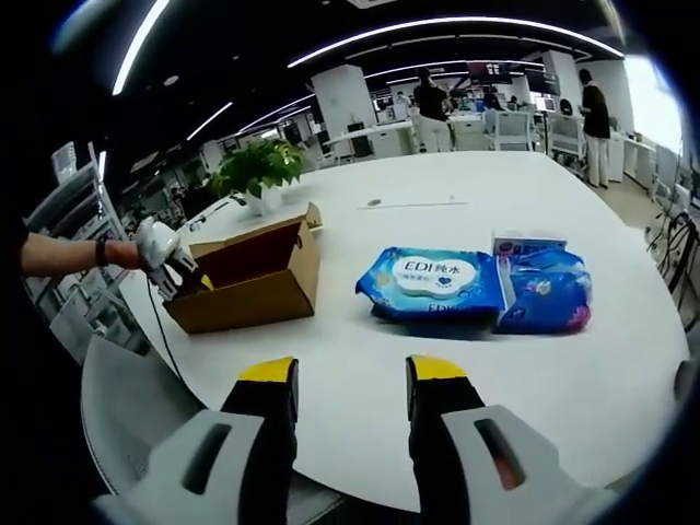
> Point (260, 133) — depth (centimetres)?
Somewhere near 476.9 centimetres.
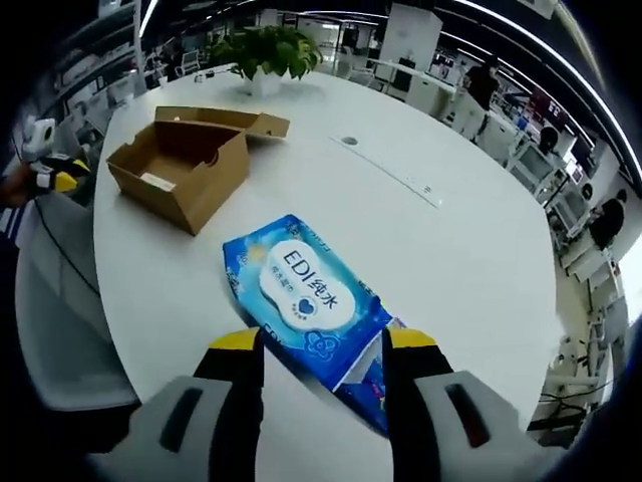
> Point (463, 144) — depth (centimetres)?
Somewhere near 62.4 centimetres.
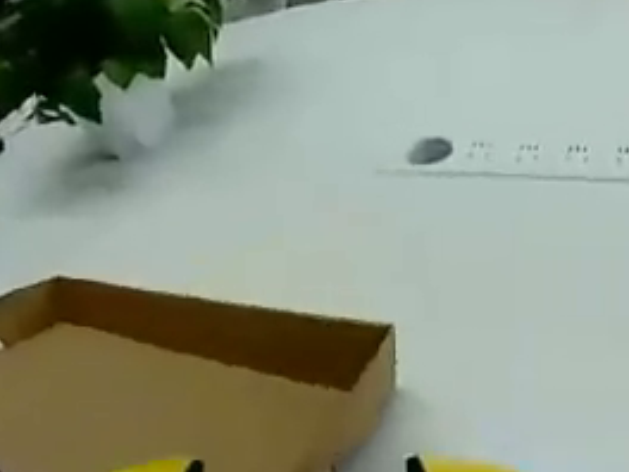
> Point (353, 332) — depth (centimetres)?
Somewhere near 24.3 centimetres.
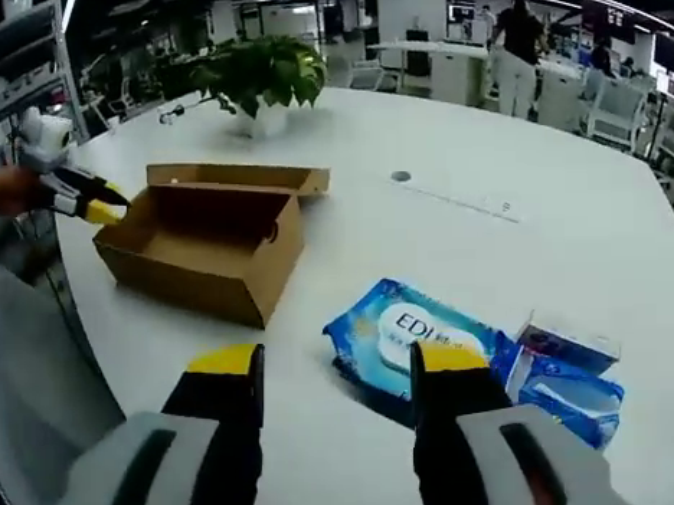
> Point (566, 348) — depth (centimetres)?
Somewhere near 21.9 centimetres.
